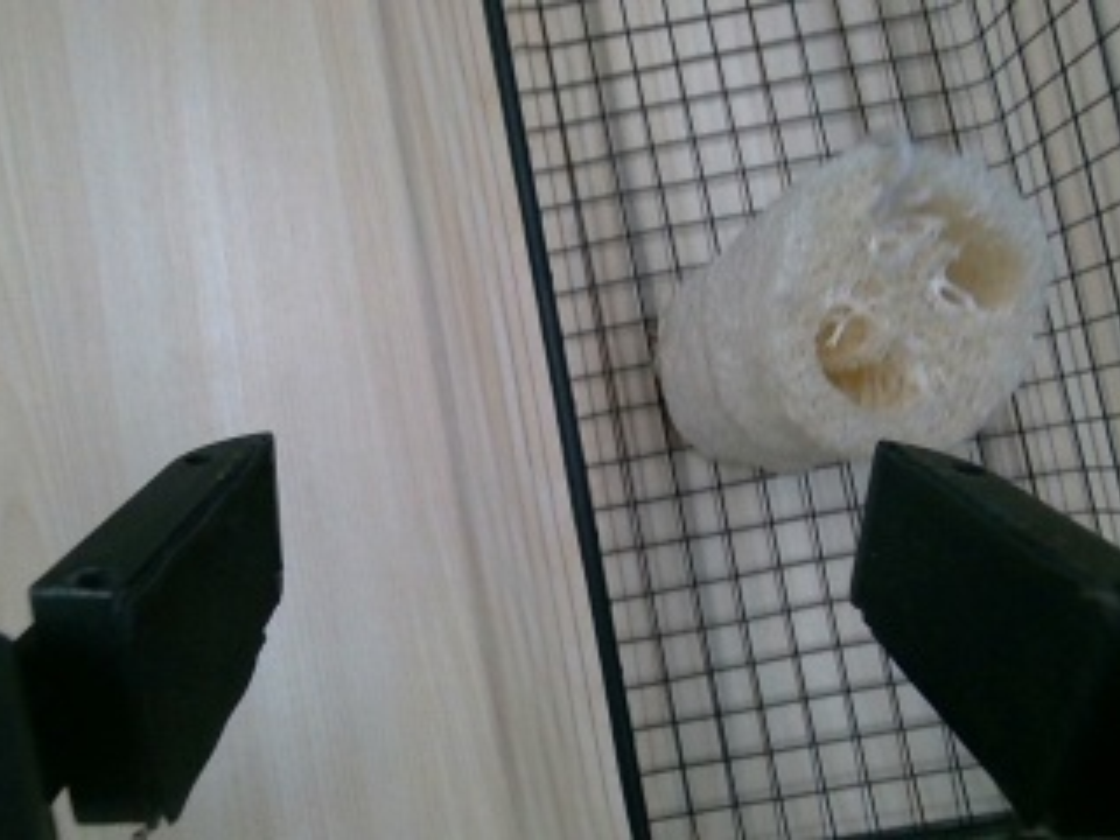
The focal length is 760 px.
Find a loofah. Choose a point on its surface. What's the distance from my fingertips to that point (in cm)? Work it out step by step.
Where the fingertips would meet: at (552, 463), depth ≈ 11.2 cm
Loofah: at (845, 341), depth ≈ 15.0 cm
Ahead = object depth − fingertip depth = 15.0 − 11.2 = 3.8 cm
Right of the fingertips ≈ 6.1 cm
Down from the fingertips ≈ -2.2 cm
Total distance = √(ahead² + right² + down²) = √(3.8² + 6.1² + (-2.2)²) = 7.5 cm
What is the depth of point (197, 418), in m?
0.24
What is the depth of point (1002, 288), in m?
0.15
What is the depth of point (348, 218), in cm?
23.8
